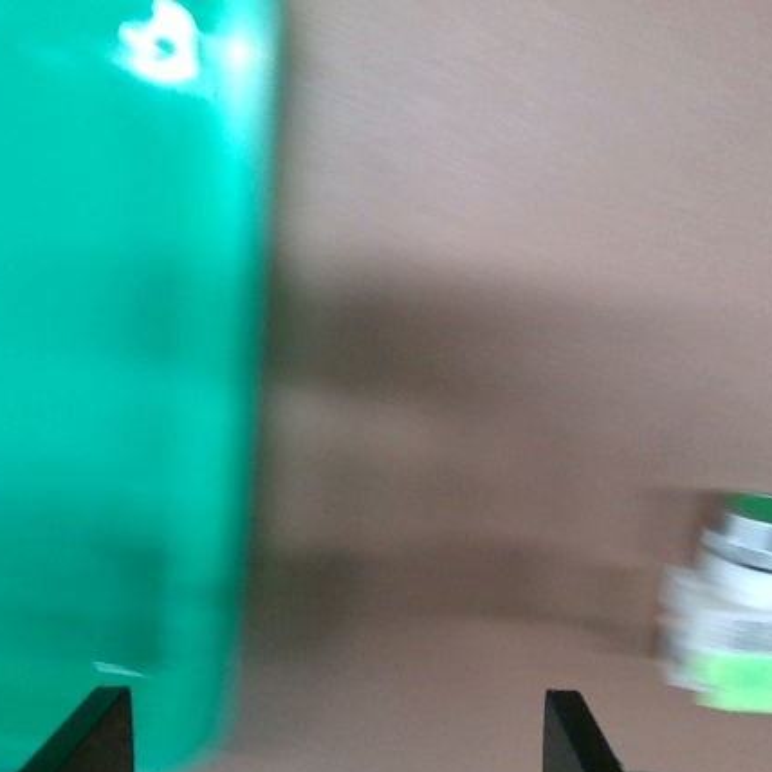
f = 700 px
[request] If the two vertical halves of the frame changed places, would the part of the tray near x=20, y=361 be found to the left of the centre line?
[reply] No.
[request] Which way should I slide the picture under the crop box to centre the tray near x=20, y=361, right or left?
[reply] Right.
[request] Measuring the gap starting at the loose button near x=756, y=605 and ending at the gripper, which direction would the ruler point, from the camera's view, left or right?
[reply] Left.
